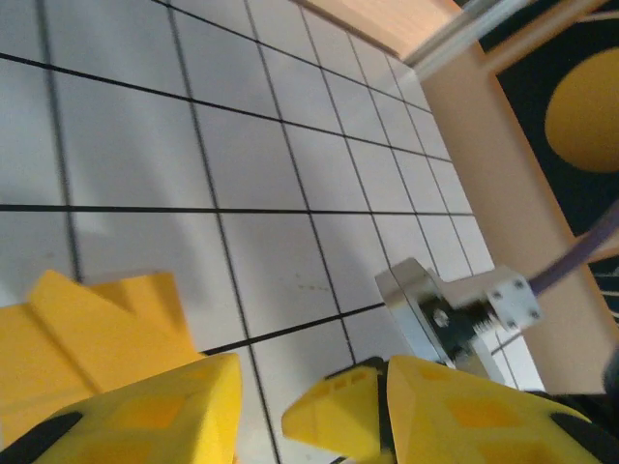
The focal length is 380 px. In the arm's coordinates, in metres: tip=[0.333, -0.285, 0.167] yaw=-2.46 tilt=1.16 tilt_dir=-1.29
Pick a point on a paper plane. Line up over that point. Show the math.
Paper plane: pixel (92, 329)
Where the gripper would land: (106, 419)
Offset right in the picture ≈ -0.018 m
Offset up in the picture ≈ 0.043 m
Picture right, in the arm's axes = (cos(yaw), sin(yaw)) = (cos(-2.46), sin(-2.46)) = (-0.777, -0.630)
Picture up, in the arm's axes = (-sin(yaw), cos(yaw)) = (0.630, -0.777)
Move = offset right · picture right + offset up · picture up = -0.018 · (-0.777, -0.630) + 0.043 · (0.630, -0.777) = (0.041, -0.022) m
Goal = tip + move = (0.333, -0.285) + (0.041, -0.022) = (0.374, -0.307) m
Distance to move = √(0.041² + (-0.022)²) = 0.047 m
Lined up before the move (within 0.02 m)? 0.047 ≥ 0.02, so no
